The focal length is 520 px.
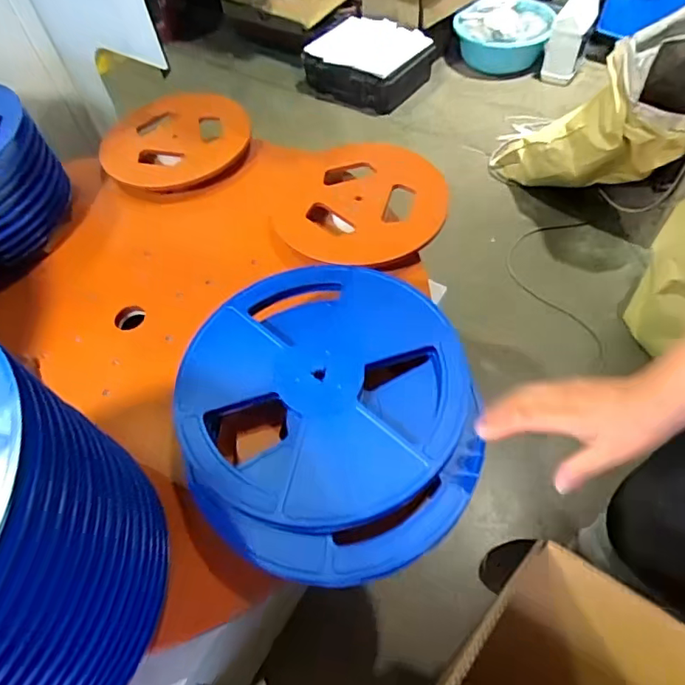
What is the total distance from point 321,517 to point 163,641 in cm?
20.6

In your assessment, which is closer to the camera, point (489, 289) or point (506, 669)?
point (506, 669)

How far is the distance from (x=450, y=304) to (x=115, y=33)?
96.2cm

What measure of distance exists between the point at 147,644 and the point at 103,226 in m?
0.654

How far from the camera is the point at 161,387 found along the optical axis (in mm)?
713

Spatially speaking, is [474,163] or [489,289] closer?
[489,289]

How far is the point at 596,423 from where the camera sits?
43.0 centimetres

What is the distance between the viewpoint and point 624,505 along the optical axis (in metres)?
0.642

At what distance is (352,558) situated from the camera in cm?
49.2

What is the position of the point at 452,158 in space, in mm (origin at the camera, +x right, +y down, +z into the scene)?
(371, -619, 1742)

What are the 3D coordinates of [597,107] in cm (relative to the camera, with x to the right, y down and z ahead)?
(59.4, -54.7, 120.7)

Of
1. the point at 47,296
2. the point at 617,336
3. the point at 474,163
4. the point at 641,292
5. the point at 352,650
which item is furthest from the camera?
the point at 474,163

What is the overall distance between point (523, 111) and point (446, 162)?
384 millimetres

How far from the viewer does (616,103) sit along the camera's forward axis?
1151mm

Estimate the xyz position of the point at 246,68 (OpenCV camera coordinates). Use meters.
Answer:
(-0.406, -1.165, 2.203)

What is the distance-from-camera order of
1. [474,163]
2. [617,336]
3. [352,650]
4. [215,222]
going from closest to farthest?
1. [215,222]
2. [352,650]
3. [617,336]
4. [474,163]

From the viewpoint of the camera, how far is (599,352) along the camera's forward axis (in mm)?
1338

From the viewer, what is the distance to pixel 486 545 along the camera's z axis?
1.044 m

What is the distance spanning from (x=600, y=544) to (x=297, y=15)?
83.38 inches

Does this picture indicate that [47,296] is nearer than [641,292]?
Yes

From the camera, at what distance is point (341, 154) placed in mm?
886

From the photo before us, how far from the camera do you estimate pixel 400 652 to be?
0.934m

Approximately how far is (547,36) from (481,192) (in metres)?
0.743
